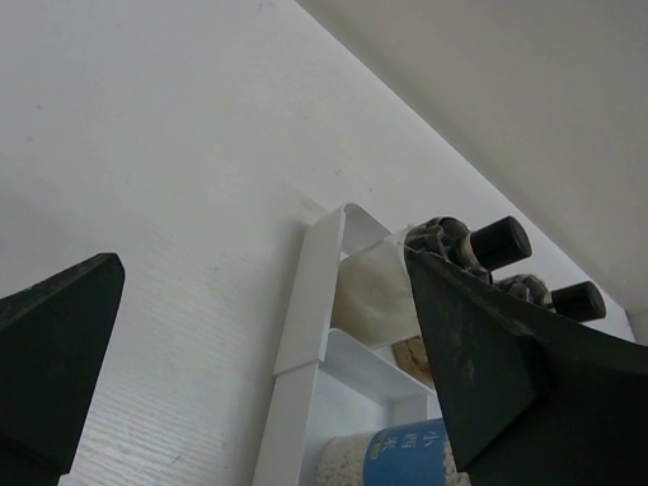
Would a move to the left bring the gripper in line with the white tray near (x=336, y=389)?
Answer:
No
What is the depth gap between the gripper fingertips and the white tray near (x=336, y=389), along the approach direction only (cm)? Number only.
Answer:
3
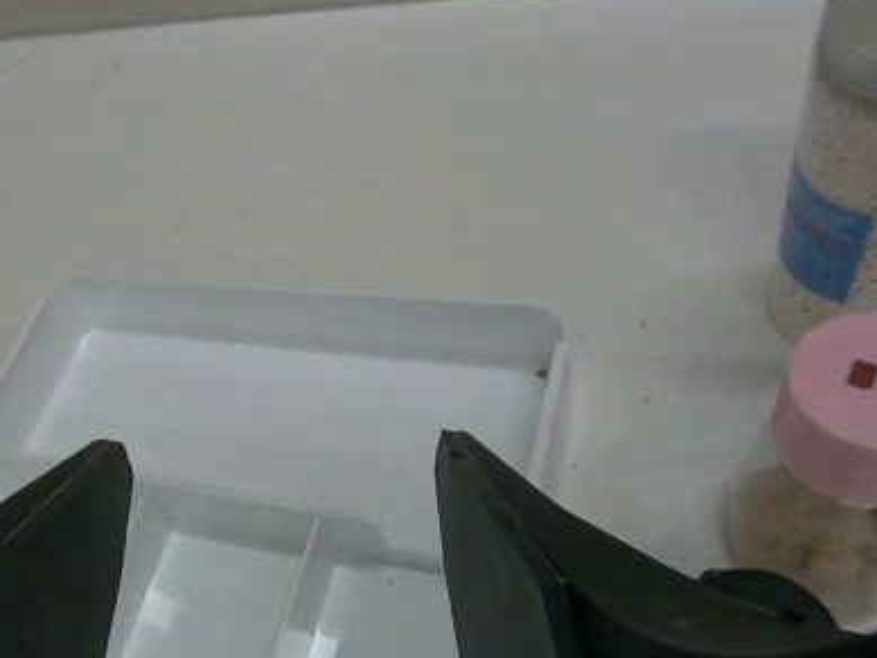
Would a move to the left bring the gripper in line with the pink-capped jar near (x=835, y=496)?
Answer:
No
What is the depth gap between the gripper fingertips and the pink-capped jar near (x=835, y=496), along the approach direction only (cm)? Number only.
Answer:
5
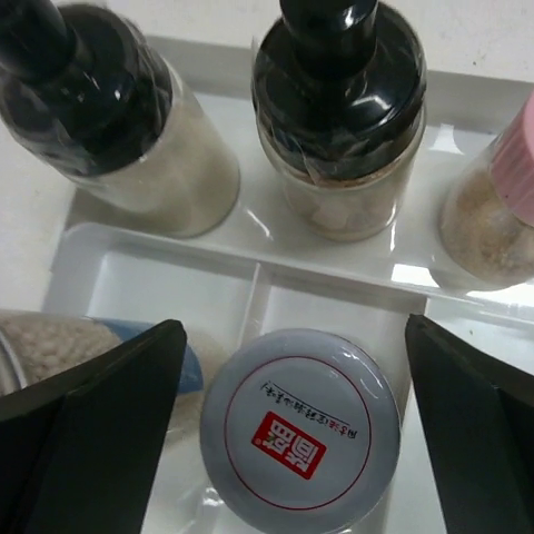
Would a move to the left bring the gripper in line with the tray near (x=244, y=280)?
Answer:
Yes
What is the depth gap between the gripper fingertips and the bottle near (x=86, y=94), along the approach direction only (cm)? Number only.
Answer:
5
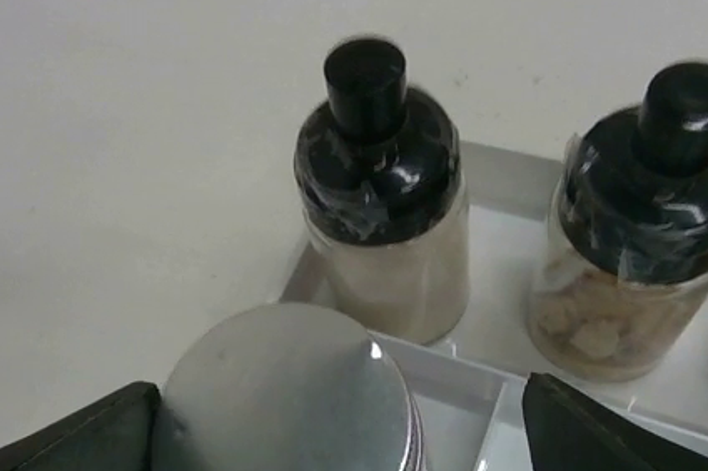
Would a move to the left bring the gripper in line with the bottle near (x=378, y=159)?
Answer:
No
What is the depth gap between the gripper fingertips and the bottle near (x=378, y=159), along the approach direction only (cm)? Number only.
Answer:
9
